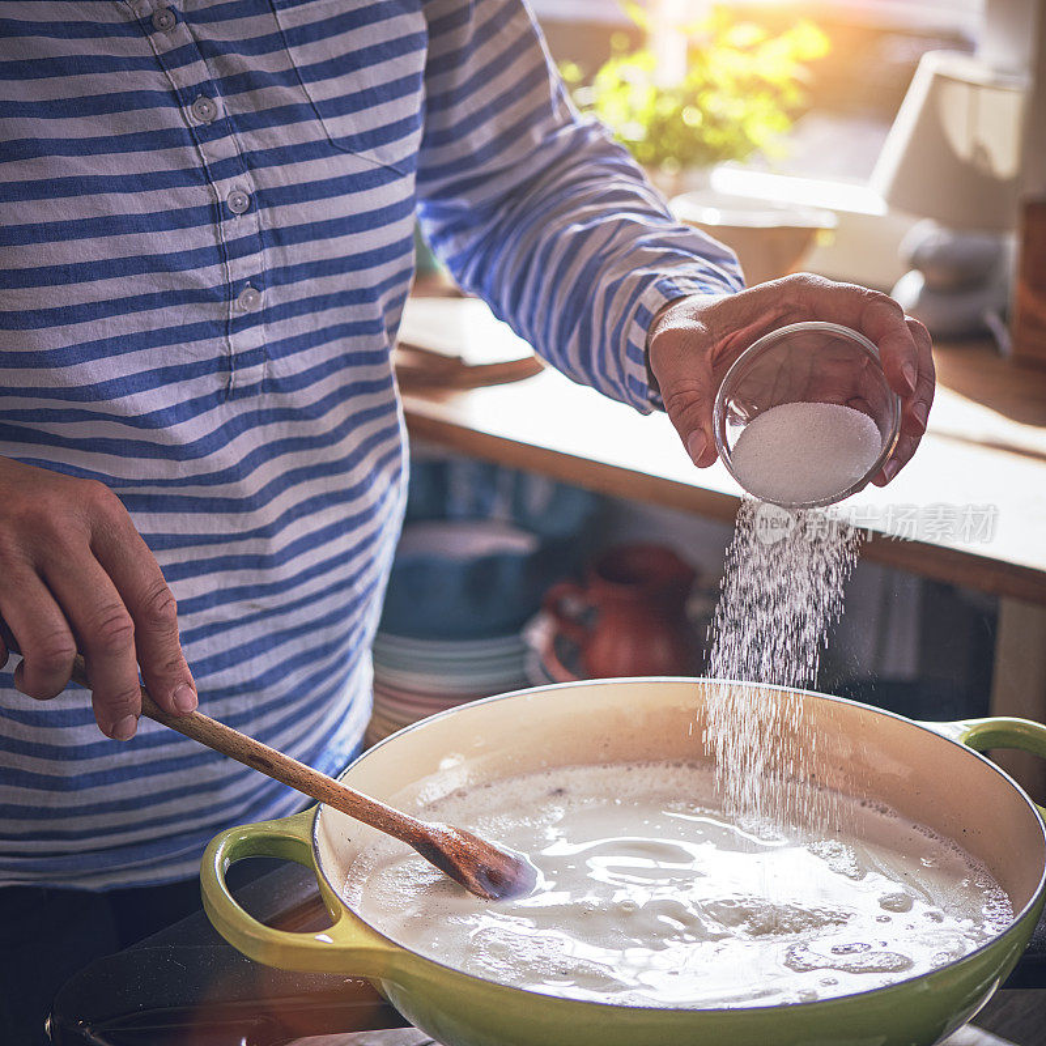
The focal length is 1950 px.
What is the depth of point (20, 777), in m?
0.91
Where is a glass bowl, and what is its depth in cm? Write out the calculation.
Location: (821, 429)
Edge pixels: (760, 498), (855, 331)
Size in pixels = sqrt((855 - 760)**2 + (498 - 331)**2) = 192 px
Actual size ~ 8.6 cm
Distance = focal length * actual size / size in pixels = 1950 * 8.6 / 192 = 87.3 cm
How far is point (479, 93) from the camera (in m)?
1.08
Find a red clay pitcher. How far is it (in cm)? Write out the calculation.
Location: (629, 615)
Edge pixels: (545, 609), (685, 615)
Size in pixels = sqrt((685 - 545)**2 + (615 - 609)**2) = 140 px
Actual size ~ 11.6 cm
Distance = focal length * actual size / size in pixels = 1950 * 11.6 / 140 = 161.6 cm
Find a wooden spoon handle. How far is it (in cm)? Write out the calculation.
Location: (279, 766)
Edge pixels: (75, 667), (422, 834)
Size in pixels = sqrt((422 - 75)**2 + (834 - 667)**2) = 385 px
Actual size ~ 15.0 cm
Distance = focal length * actual size / size in pixels = 1950 * 15.0 / 385 = 76.0 cm
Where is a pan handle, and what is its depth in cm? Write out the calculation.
Location: (286, 944)
Edge pixels: (211, 842), (381, 976)
Size in pixels = sqrt((381 - 211)**2 + (976 - 842)**2) = 216 px
Actual size ~ 7.7 cm
Distance = focal length * actual size / size in pixels = 1950 * 7.7 / 216 = 69.5 cm
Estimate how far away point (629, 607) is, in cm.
159.9
